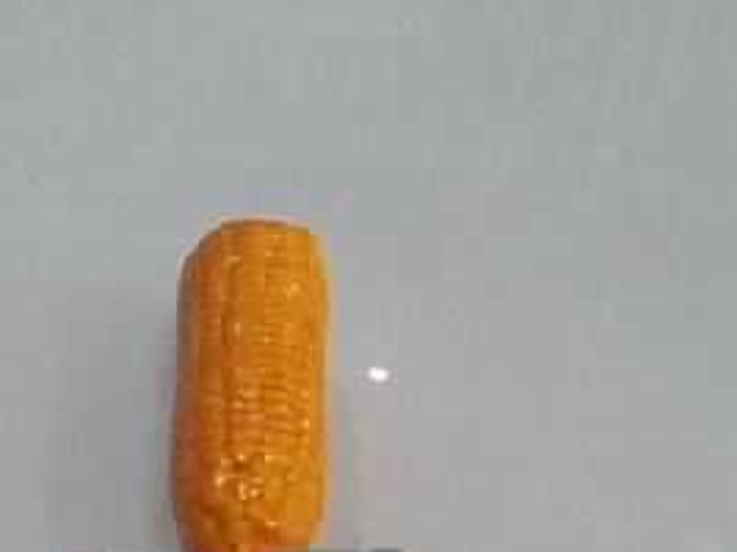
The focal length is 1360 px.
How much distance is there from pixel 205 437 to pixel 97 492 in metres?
0.049

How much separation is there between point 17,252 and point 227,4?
26.1 centimetres

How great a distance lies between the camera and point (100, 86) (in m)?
0.581

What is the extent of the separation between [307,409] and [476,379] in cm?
9.3

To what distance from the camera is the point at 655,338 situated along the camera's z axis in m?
0.459

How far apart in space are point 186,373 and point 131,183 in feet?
0.561

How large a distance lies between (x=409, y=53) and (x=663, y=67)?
0.118 metres

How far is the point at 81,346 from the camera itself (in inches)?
16.45

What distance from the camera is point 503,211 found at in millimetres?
522

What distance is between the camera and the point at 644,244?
1.674ft

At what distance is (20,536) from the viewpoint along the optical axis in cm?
34.5

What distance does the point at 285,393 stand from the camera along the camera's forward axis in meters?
0.344

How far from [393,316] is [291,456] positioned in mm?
126

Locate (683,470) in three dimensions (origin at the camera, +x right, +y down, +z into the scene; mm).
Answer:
(89, 55, 401)

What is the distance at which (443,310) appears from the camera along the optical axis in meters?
0.458

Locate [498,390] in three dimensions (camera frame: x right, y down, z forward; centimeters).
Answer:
(3.9, 3.5, 42.3)

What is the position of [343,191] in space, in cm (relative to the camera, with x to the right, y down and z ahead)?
(-1.0, -3.2, 52.2)

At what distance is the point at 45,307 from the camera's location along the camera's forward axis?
1.422 ft
